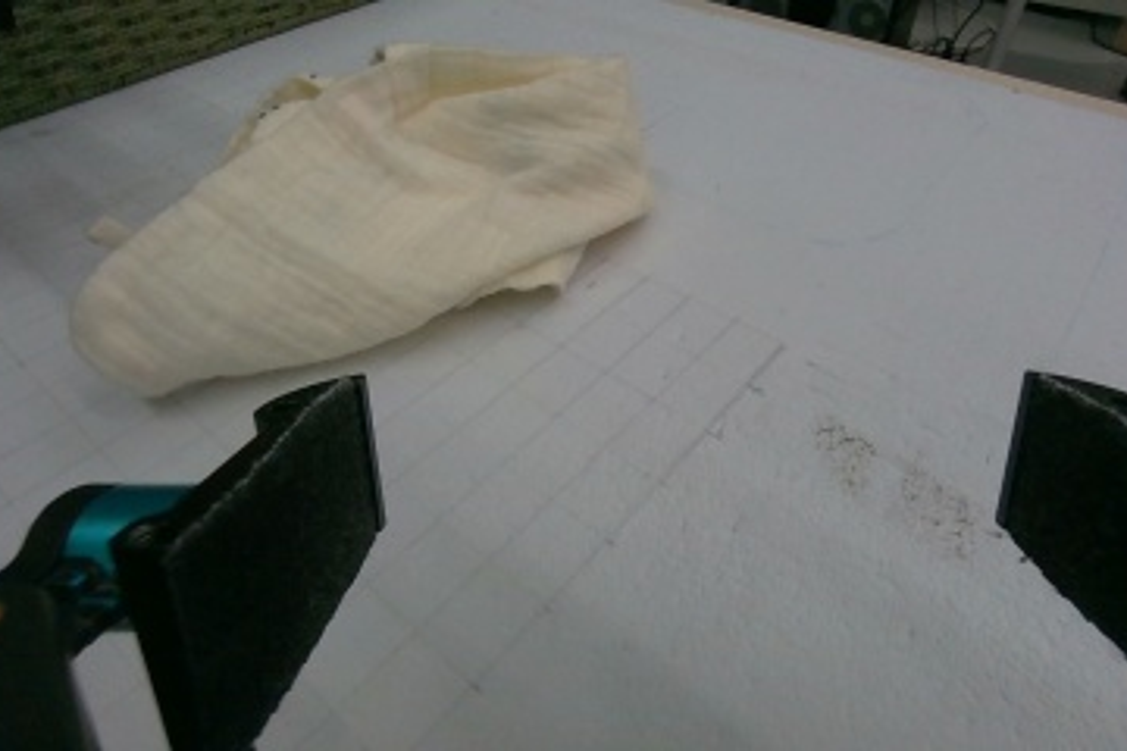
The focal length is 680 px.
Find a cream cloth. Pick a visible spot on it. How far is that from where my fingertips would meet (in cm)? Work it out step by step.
Where the fingertips would meet: pixel (670, 414), depth ≈ 11.2 cm
Cream cloth: pixel (414, 189), depth ≈ 23.8 cm
Ahead = object depth − fingertip depth = 23.8 − 11.2 = 12.6 cm
Right of the fingertips ≈ -7.9 cm
Down from the fingertips ≈ -7.1 cm
Distance = √(ahead² + right² + down²) = √(12.6² + (-7.9)² + (-7.1)²) = 16.5 cm
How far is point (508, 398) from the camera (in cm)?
21.4
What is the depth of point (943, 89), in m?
0.373
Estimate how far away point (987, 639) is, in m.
0.160
